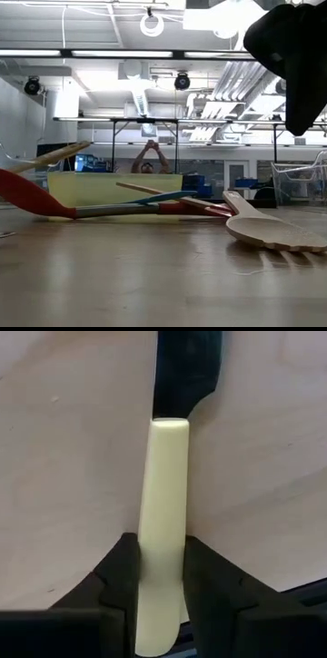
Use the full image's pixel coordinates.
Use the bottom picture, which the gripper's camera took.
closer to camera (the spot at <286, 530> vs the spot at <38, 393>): spot at <38, 393>
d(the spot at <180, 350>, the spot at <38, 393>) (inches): 1.5
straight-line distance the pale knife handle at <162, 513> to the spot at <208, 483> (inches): 0.7
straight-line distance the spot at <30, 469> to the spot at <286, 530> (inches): 3.4
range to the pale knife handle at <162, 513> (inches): 3.5
